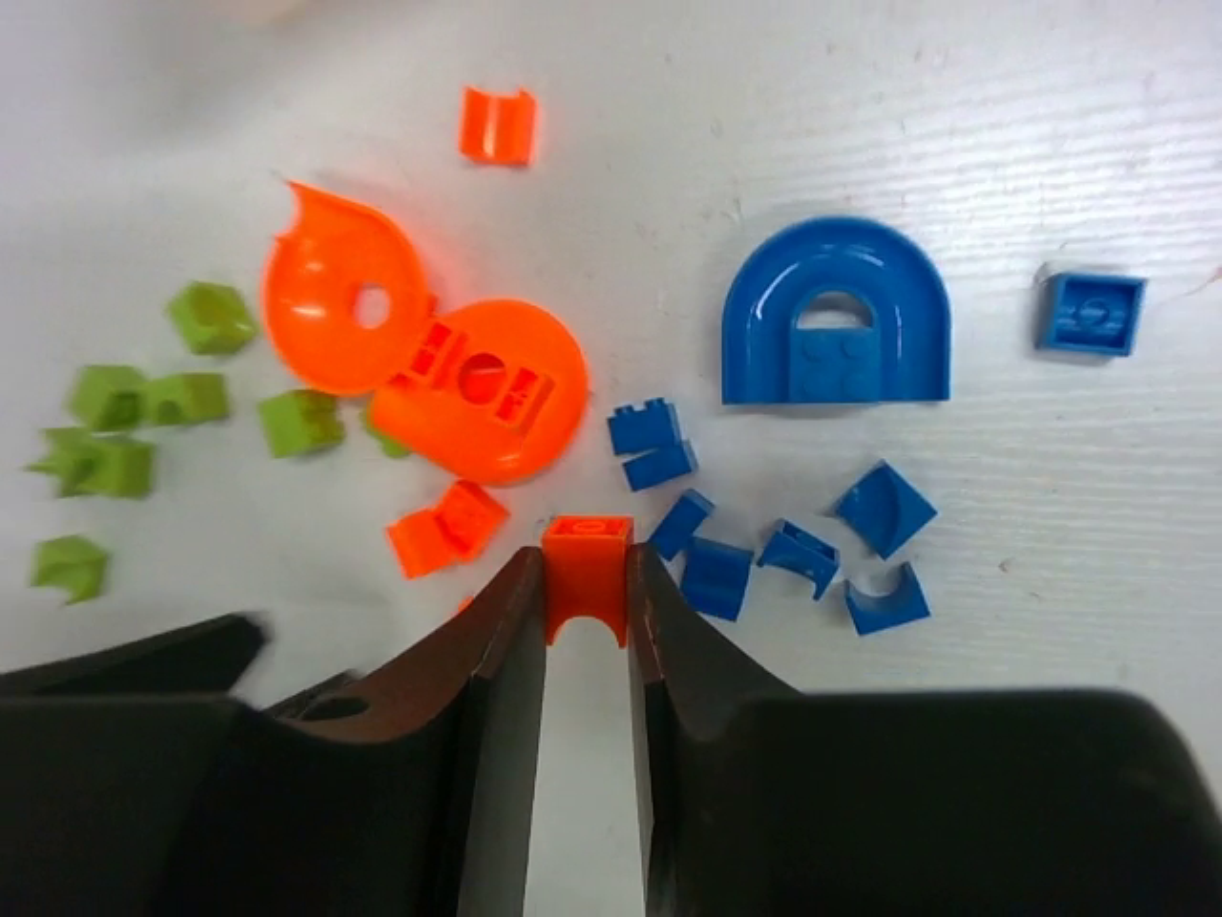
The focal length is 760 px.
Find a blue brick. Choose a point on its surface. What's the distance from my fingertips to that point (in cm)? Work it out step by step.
Where the fingertips would meet: pixel (588, 561), depth ≈ 14.9 cm
Blue brick: pixel (718, 568), depth ≈ 18.2 cm
Ahead = object depth - fingertip depth = 18.2 - 14.9 = 3.3 cm
Right of the fingertips ≈ 3.0 cm
Down from the fingertips ≈ 0.6 cm
Distance = √(ahead² + right² + down²) = √(3.3² + 3.0² + 0.6²) = 4.5 cm
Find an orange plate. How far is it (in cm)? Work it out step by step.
Location: (340, 249)
Edge pixels: (319, 390), (371, 208)
Apparent span = √((371 - 319)² + (390 - 208)²) = 189 px
Physical span ≈ 4.7 cm
Distance = focal length × physical span / apparent span = 760 × 4.7 / 189 = 18.9 cm
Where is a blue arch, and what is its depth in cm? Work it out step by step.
Location: (898, 358)
Edge pixels: (724, 309), (948, 309)
Apparent span = 948 - 724 = 224 px
Physical span ≈ 4.7 cm
Distance = focal length × physical span / apparent span = 760 × 4.7 / 224 = 15.9 cm
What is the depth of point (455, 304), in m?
0.200
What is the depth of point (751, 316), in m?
0.164
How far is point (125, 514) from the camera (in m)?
0.240
